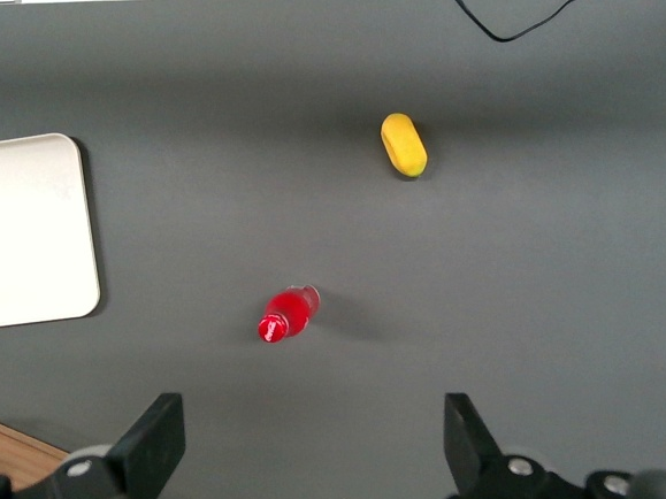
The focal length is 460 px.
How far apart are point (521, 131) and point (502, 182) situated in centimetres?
7.1

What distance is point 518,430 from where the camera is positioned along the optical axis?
0.633 metres

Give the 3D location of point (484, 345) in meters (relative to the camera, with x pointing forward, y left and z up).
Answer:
(0.626, -0.208, -0.132)

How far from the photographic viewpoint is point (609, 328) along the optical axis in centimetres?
61.2

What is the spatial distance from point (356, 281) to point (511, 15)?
0.409 meters

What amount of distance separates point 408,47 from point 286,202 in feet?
0.880

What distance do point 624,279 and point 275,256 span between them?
469 mm

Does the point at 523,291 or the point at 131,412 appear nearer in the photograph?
the point at 523,291

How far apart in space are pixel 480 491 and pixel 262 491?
26.37 inches

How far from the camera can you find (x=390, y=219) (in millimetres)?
627

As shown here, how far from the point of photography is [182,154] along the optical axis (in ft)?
2.134

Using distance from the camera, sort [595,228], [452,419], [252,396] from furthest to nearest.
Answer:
[252,396] > [595,228] > [452,419]

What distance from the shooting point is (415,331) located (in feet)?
2.077

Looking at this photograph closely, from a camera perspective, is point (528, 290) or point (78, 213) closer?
point (528, 290)

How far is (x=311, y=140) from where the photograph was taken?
2.075ft

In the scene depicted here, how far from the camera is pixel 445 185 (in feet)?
2.027

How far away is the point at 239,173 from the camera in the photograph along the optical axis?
643 millimetres

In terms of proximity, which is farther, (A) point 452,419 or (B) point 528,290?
(B) point 528,290

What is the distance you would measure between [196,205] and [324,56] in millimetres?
274

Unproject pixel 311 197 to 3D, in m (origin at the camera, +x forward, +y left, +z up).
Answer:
(0.636, 0.030, 0.073)

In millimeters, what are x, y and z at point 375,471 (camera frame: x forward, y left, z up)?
(655, -61, -317)

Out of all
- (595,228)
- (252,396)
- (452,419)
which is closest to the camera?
(452,419)

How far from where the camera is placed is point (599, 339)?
61.4cm
